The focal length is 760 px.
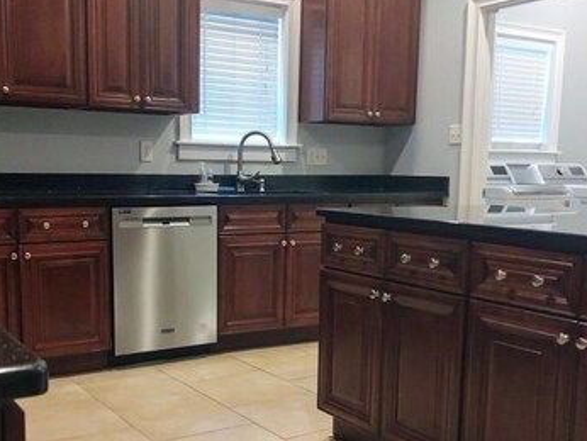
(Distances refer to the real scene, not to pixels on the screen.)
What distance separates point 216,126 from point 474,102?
163 cm

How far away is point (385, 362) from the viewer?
8.53 feet

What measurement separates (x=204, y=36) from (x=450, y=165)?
1785 mm

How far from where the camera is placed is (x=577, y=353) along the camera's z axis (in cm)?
198

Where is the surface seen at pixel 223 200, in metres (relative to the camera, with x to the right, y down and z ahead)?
(-0.38, -0.10, 4.15)

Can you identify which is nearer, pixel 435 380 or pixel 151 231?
pixel 435 380

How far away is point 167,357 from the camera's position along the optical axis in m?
4.10

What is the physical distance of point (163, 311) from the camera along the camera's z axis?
3990mm

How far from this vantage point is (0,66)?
3716 mm

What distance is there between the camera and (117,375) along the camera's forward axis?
377 centimetres

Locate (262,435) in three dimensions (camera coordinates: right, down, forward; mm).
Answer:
(-124, 849, 2969)

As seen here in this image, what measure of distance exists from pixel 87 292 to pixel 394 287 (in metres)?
1.82

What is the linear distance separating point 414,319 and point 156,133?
99.1 inches

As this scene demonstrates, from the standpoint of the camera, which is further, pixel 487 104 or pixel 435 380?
pixel 487 104

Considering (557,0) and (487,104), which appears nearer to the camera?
(487,104)

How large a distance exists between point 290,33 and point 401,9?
749 millimetres

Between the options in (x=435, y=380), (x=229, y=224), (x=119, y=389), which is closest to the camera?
(x=435, y=380)

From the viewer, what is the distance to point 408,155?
213 inches

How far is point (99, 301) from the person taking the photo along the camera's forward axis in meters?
3.80

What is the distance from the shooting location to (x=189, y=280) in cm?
404

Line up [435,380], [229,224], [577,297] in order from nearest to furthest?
1. [577,297]
2. [435,380]
3. [229,224]

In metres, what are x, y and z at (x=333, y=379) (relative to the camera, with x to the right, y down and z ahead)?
(0.15, 0.60, 2.85)

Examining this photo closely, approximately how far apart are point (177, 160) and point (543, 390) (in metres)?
3.01
